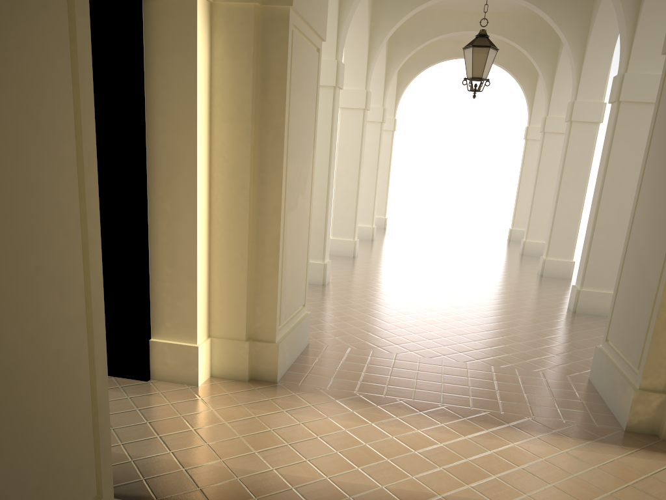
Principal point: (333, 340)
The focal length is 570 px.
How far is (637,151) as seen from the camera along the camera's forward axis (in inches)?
373

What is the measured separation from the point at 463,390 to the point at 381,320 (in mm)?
2829

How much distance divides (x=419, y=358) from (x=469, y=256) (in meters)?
9.88

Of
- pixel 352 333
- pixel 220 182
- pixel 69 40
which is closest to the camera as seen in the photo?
pixel 69 40

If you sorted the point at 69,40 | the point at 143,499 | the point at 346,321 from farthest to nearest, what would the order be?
the point at 346,321
the point at 143,499
the point at 69,40

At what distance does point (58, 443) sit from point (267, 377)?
3590mm

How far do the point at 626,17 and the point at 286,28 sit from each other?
22.2 ft

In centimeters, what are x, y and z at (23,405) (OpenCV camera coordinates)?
(-125, 26, 229)

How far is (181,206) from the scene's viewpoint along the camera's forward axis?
5.38 metres

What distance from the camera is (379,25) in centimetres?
1315

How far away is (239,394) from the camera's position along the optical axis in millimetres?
5704

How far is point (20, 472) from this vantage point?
232cm

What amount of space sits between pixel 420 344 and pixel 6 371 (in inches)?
240

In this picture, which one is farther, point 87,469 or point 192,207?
point 192,207

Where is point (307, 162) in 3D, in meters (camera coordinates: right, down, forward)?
(-0.28, -2.02, 6.44)

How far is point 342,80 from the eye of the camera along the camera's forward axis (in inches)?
405

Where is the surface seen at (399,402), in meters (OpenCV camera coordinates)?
(0.67, 0.62, 5.82)

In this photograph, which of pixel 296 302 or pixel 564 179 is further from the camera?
pixel 564 179

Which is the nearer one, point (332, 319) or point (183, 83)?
point (183, 83)

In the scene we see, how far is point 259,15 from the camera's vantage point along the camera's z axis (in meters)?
5.15

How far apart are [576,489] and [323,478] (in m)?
1.97

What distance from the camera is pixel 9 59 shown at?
2.00 meters

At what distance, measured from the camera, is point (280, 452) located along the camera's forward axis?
183 inches
